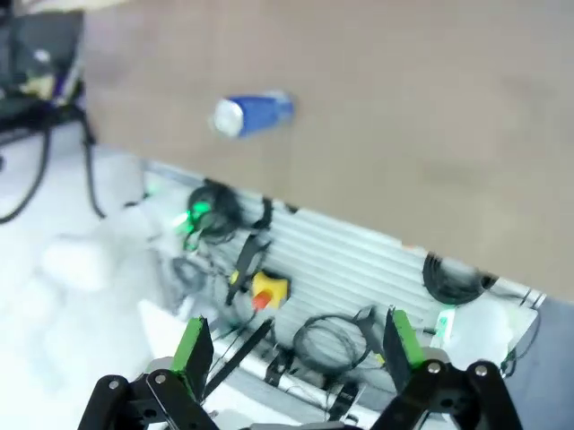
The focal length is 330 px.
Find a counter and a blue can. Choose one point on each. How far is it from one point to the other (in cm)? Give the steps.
Counter: at (404, 116), depth ≈ 39.6 cm
Blue can: at (250, 114), depth ≈ 36.4 cm
Difference in the image plane ≈ 19.5 cm
Depth difference = 39.6 - 36.4 = 3.2 cm
Straight-line distance = √(difference in the image plane² + depth difference²) = √(19.5² + 3.2²) = 19.8 cm
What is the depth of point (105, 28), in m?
0.546
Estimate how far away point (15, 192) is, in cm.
102.7
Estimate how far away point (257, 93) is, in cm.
47.3
